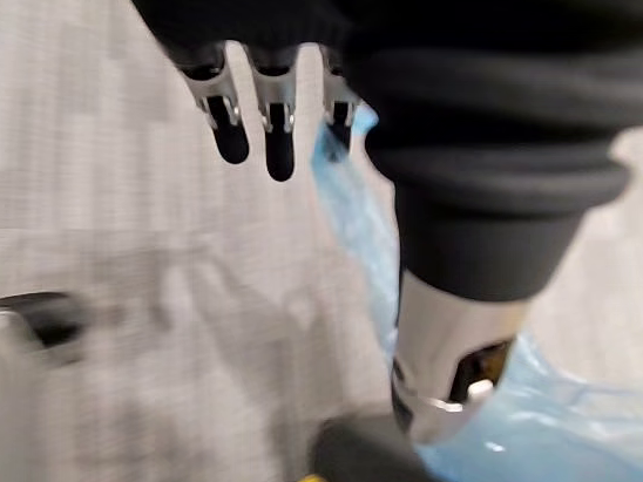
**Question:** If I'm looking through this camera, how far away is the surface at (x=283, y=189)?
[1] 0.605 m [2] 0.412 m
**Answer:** 1

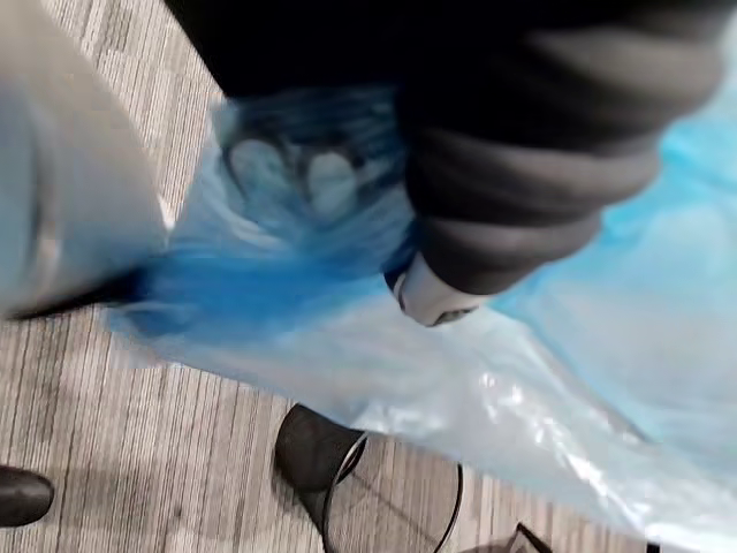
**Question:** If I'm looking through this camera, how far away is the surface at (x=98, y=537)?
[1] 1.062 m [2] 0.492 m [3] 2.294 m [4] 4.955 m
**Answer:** 2

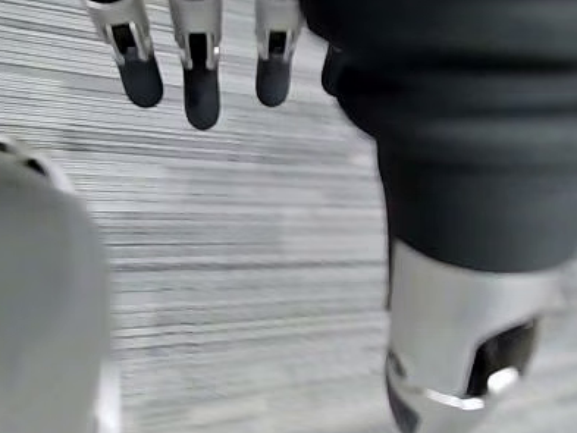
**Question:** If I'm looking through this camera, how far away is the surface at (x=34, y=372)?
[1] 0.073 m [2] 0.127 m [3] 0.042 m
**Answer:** 2

